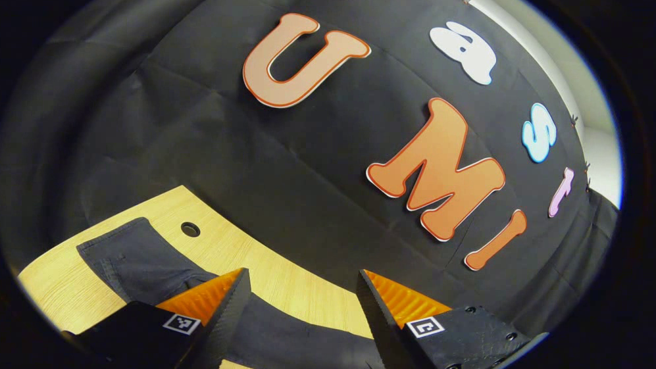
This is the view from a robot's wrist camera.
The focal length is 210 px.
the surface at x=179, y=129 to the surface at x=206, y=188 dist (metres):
0.26
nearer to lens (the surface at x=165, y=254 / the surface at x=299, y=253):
surface at x=165, y=254
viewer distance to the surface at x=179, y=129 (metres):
0.56
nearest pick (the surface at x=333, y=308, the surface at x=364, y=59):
surface at x=364, y=59
